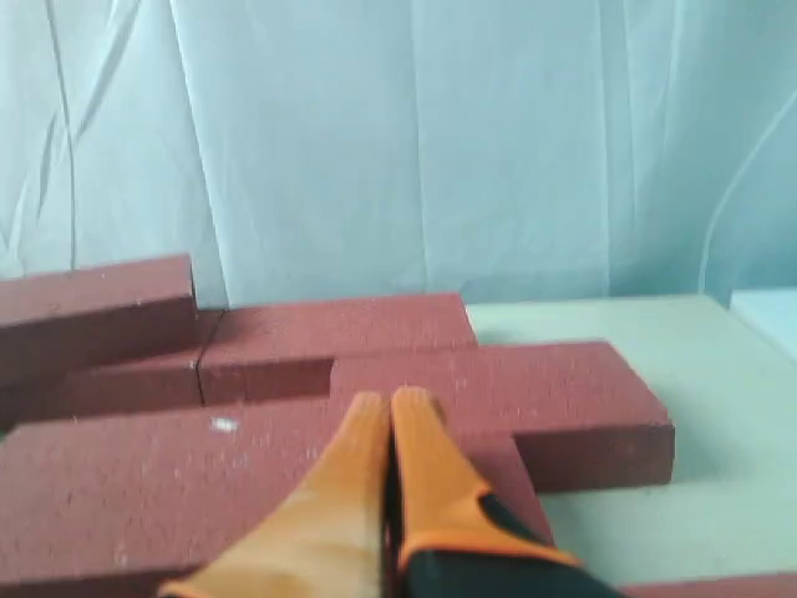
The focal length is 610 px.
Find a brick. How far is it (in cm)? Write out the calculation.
Location: (272, 351)
Endpoints: (202, 358), (473, 334)
Size in the image = √((473 − 202)² + (358 − 334)²) = 272 px
Physical size ≈ 23.5 cm
Depth = focal length × physical size / size in the image = 610 × 23.5 / 272 = 52.7 cm
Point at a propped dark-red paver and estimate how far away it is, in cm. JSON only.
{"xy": [92, 317], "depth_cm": 50.4}
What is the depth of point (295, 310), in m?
0.61
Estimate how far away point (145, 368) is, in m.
0.52
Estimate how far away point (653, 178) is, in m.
0.70
